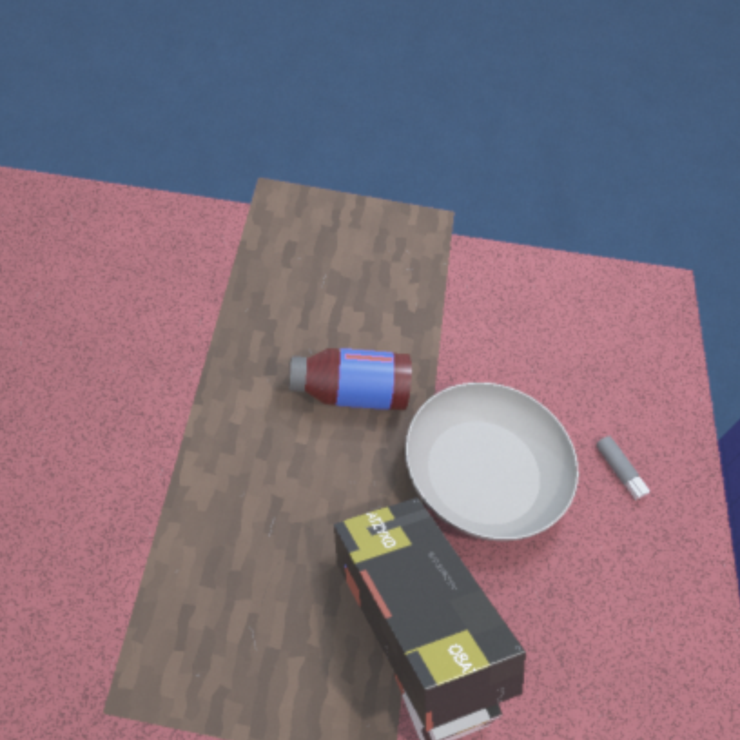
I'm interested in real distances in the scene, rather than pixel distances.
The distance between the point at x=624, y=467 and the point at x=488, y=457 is 11.4 centimetres.
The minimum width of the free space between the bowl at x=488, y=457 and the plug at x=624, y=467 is 4.1 centimetres.
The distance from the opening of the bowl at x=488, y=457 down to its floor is 2.8 centimetres.
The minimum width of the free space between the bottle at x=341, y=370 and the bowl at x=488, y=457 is 1.2 centimetres.
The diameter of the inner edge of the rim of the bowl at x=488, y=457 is 13.7 centimetres.
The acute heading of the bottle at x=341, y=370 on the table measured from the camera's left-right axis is 0°.
